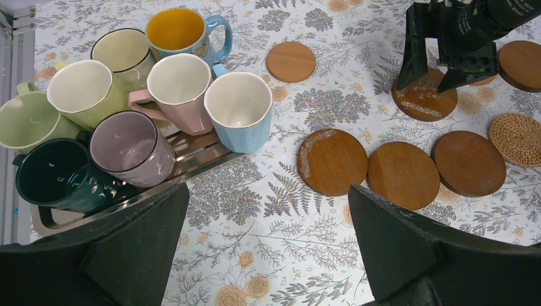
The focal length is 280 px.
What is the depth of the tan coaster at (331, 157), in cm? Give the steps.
Real size ~ 11.0 cm
Edges: (304, 182), (358, 141)
Size in the image = sqrt((358 - 304)**2 + (182 - 141)**2) = 68 px
Depth = focal length * real size / size in the image = 280 * 11.0 / 68 = 45.3 cm
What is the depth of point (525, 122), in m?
0.455
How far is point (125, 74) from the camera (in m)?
0.395
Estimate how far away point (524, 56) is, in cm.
50.2
